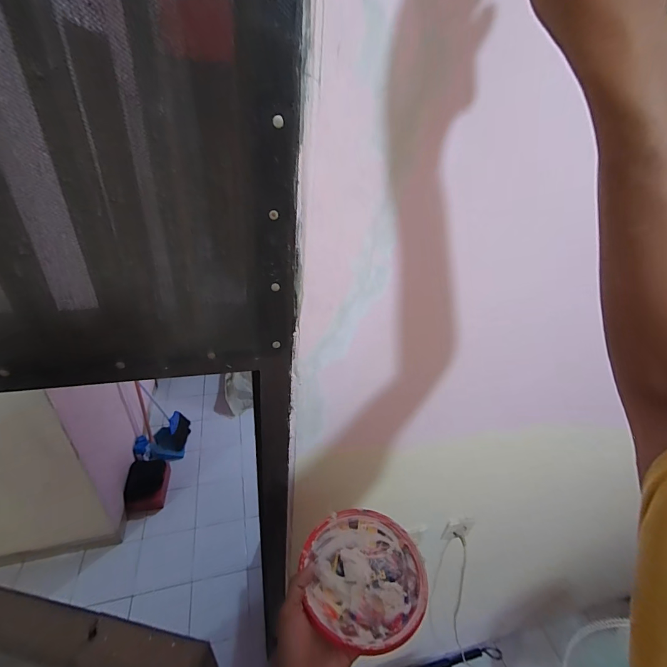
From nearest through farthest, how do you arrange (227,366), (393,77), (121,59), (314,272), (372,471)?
(121,59)
(393,77)
(314,272)
(227,366)
(372,471)

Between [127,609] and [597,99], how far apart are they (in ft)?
8.353

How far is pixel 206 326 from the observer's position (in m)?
0.408

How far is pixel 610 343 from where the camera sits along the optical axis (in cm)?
26.3

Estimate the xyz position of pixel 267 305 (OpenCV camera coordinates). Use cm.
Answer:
(-7.7, -3.3, 41.2)

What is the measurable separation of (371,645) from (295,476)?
27.3 cm

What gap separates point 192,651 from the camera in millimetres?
232

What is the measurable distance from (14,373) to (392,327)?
1.443 feet

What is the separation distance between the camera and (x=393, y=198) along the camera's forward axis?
372 millimetres

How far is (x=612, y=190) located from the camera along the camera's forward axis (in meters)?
0.220

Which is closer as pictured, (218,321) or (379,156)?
(379,156)

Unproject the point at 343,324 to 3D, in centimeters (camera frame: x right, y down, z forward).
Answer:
(1.3, -1.1, 45.2)

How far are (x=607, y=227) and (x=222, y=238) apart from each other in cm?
32.1

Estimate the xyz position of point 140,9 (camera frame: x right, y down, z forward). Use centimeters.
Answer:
(-13.7, -23.0, 25.3)

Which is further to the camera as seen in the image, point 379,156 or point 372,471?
point 372,471

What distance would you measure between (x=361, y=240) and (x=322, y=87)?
0.478 feet

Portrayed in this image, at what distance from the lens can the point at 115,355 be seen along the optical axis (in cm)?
40.0

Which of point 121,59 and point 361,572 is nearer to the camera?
point 121,59

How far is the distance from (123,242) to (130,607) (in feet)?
7.465

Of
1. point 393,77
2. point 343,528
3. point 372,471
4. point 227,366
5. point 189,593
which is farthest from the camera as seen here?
point 189,593

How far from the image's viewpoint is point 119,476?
2188 mm

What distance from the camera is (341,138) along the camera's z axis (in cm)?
32.6

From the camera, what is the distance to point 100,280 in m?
0.351
